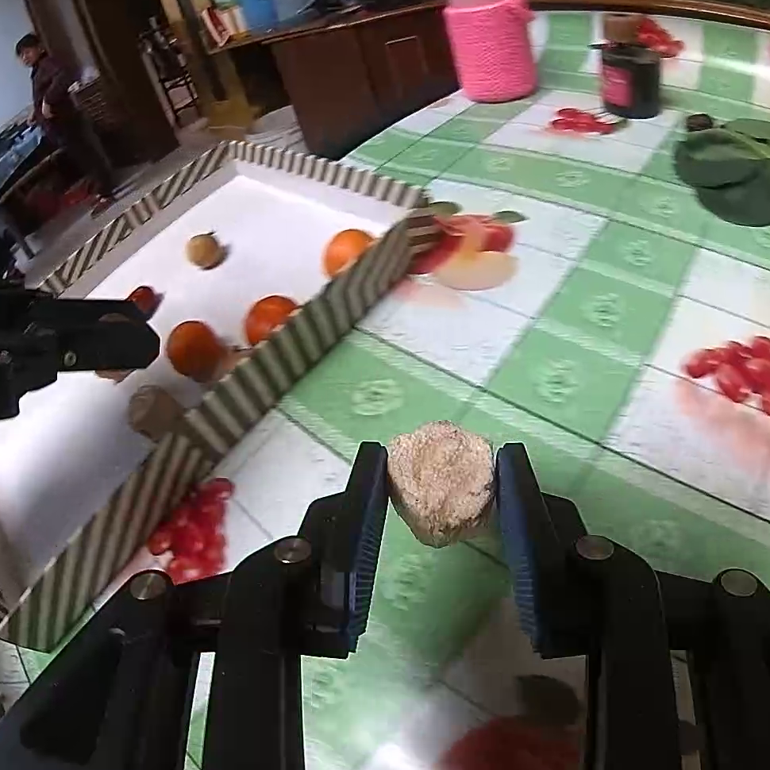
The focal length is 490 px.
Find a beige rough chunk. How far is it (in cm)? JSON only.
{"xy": [442, 484], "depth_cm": 10.9}
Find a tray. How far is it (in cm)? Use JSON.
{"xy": [299, 357], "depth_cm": 22.7}
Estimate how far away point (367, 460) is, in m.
0.110
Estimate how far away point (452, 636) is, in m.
0.139
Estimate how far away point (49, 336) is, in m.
0.127
